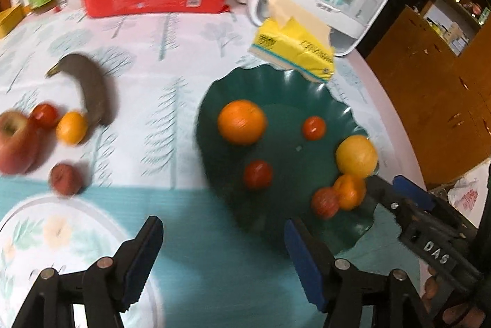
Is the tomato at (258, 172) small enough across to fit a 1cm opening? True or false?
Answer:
False
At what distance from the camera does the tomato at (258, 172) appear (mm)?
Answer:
~186mm
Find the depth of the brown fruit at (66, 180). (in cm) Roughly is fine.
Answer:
~14cm
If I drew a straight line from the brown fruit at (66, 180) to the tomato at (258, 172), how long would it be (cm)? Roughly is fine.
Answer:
~17cm
